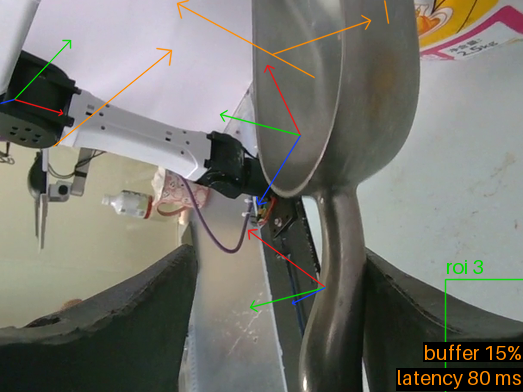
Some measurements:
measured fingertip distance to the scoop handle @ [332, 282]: 2 in
